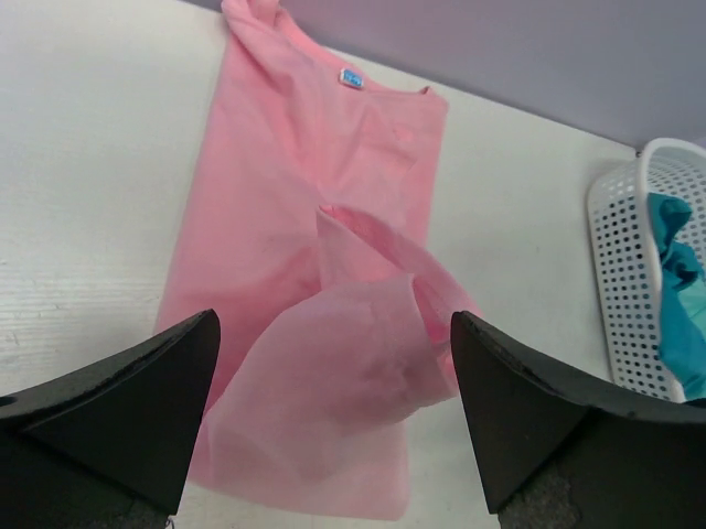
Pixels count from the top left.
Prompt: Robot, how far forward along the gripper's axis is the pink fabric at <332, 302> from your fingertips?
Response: 2.1cm

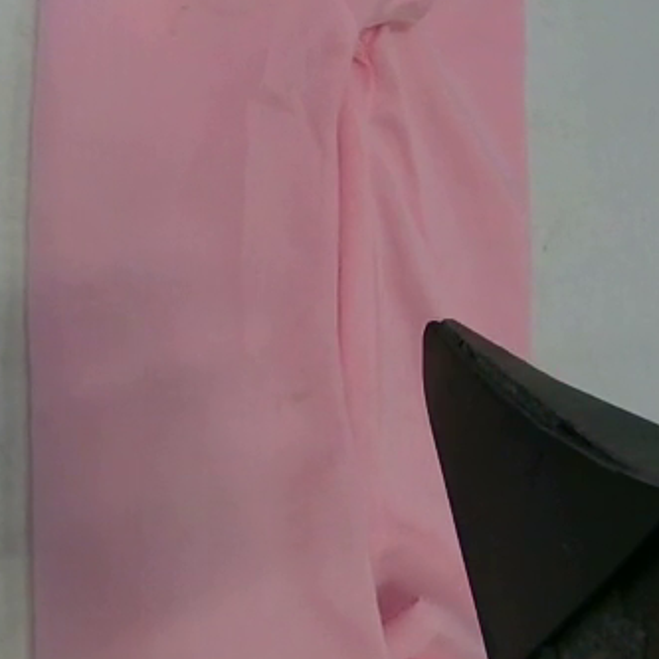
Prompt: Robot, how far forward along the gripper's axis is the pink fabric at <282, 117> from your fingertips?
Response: 14.8cm

